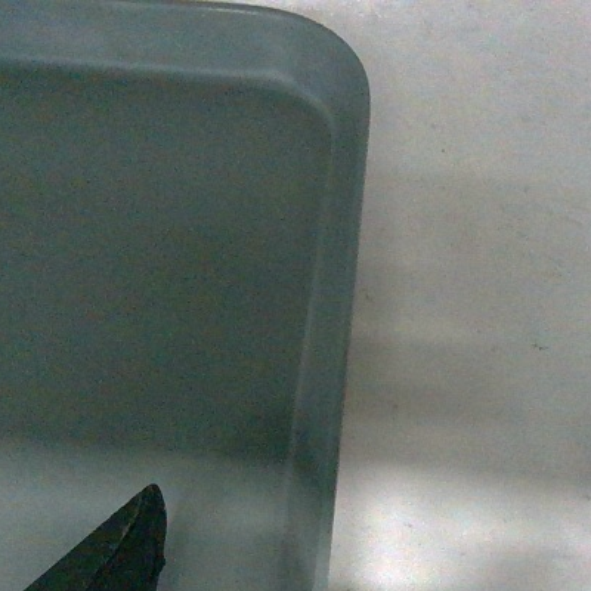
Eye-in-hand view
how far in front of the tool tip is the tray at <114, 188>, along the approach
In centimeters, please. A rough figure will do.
7 centimeters
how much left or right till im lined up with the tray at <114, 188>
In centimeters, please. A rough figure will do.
7 centimeters left
